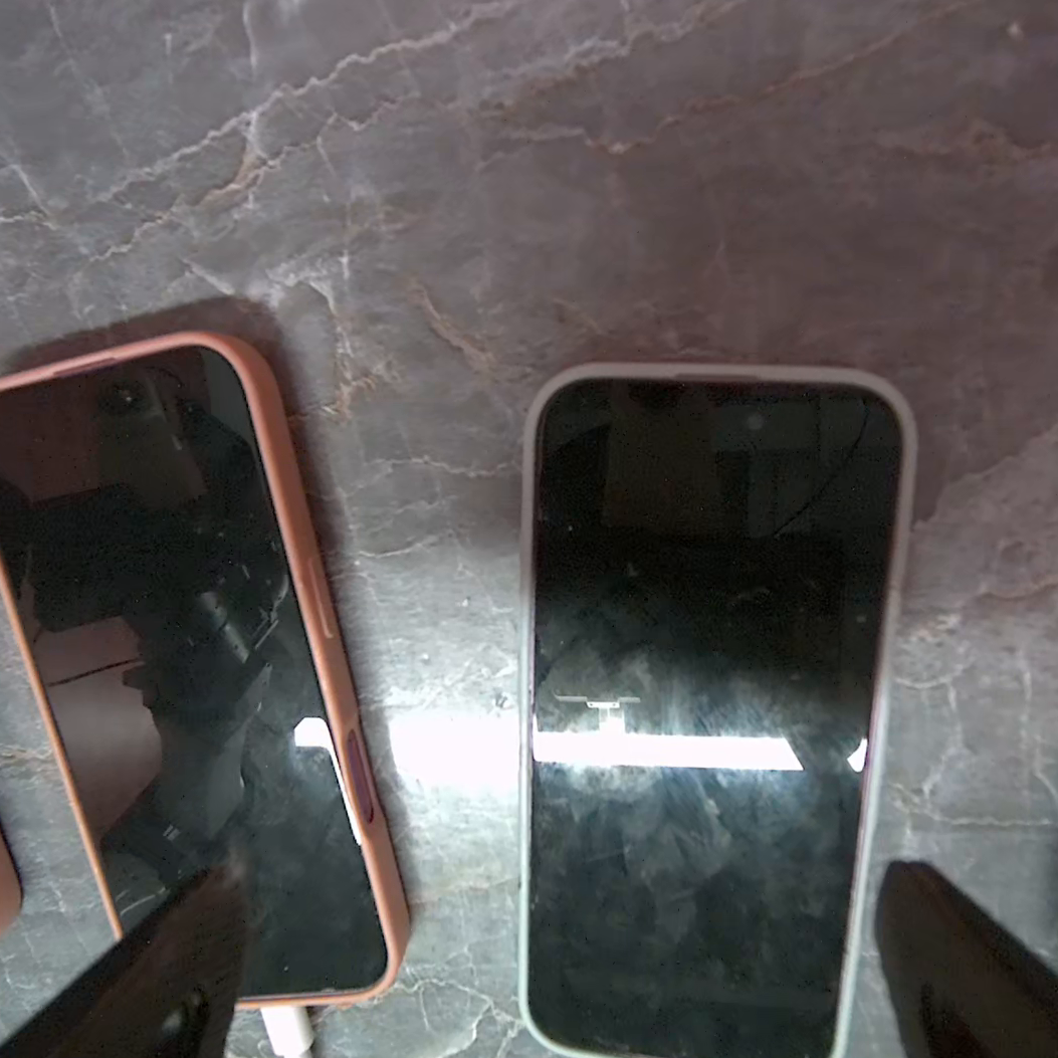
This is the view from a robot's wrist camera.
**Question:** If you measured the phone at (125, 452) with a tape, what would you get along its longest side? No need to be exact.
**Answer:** 15 cm

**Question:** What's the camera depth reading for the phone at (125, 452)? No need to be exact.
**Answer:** 15 cm

